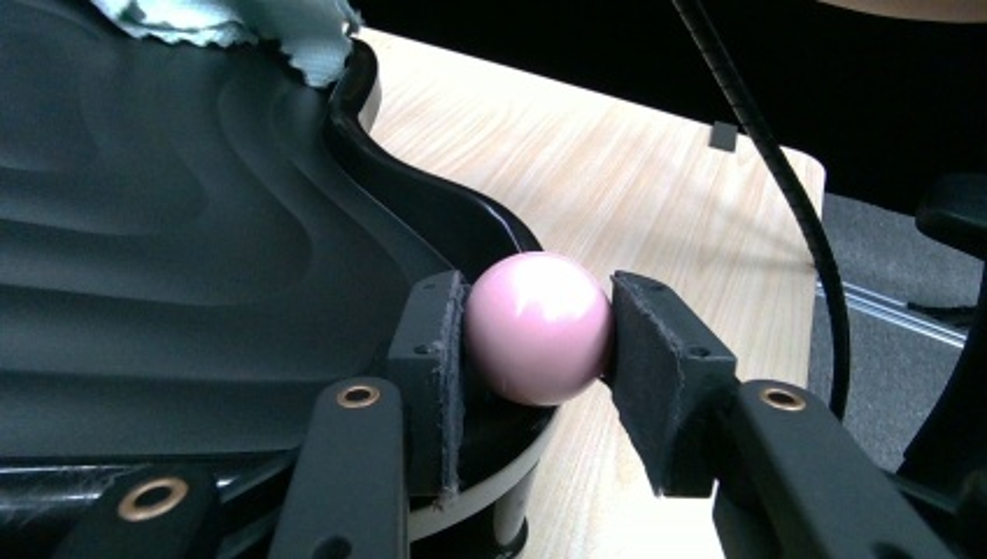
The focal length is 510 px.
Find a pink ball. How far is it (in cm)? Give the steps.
Location: (536, 327)
Edges: (466, 328), (608, 328)
Apparent span = 608 - 466 = 142 px
True span ≈ 2.7 cm
Distance = focal length · true span / apparent span = 510 · 2.7 / 142 = 9.7 cm
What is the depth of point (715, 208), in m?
0.367
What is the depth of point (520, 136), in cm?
41.8
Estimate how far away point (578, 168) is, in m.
0.389
